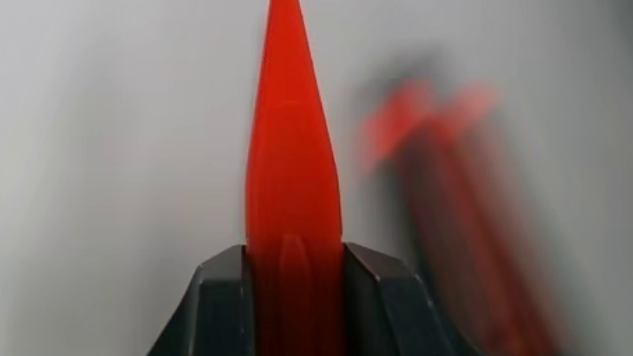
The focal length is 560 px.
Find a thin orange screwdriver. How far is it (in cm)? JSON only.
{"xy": [293, 178], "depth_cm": 9.0}
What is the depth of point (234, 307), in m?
0.072
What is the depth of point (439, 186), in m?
0.145
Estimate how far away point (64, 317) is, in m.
0.121
